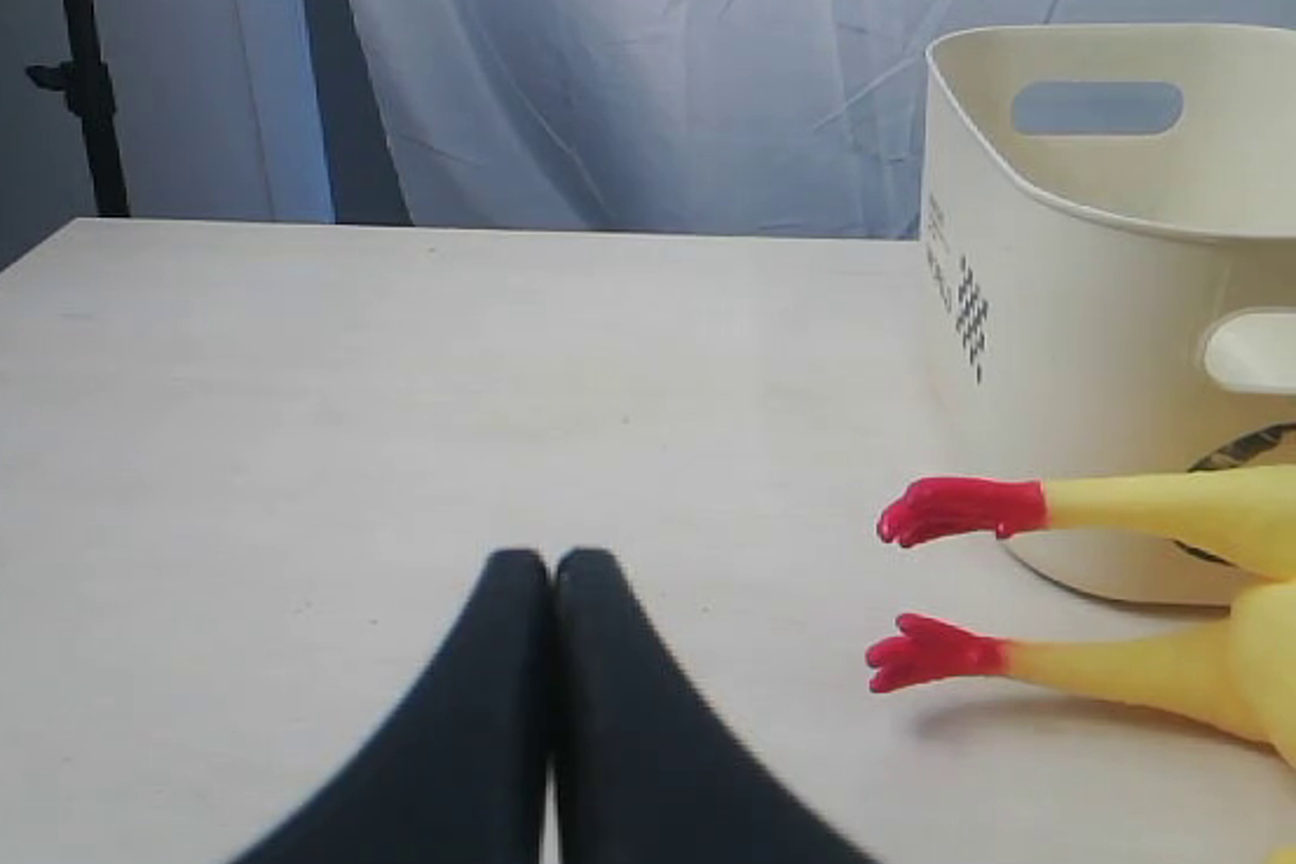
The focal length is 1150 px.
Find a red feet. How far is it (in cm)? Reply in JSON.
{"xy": [933, 649], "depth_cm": 34.4}
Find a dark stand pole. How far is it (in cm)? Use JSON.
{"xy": [80, 80], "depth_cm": 80.5}
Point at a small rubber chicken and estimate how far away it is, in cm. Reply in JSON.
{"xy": [1226, 673], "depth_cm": 32.9}
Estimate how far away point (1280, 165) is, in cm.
49.9
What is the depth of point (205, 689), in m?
0.381
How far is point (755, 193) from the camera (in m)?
0.854
